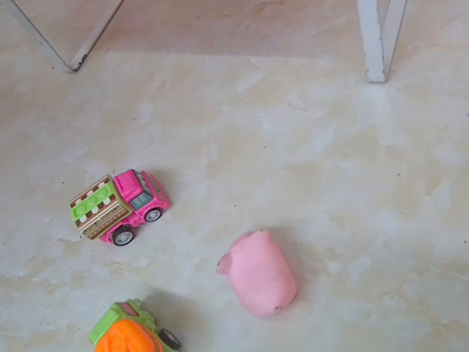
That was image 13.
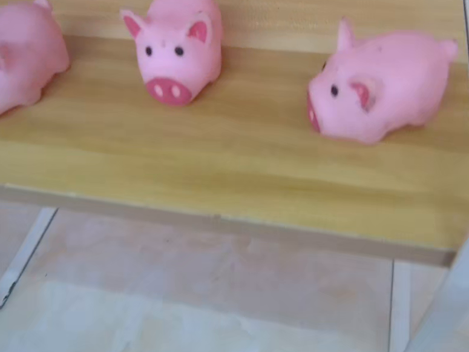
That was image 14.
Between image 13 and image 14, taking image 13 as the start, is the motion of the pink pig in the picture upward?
yes
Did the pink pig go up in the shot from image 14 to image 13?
no
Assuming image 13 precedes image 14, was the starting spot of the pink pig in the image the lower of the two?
yes
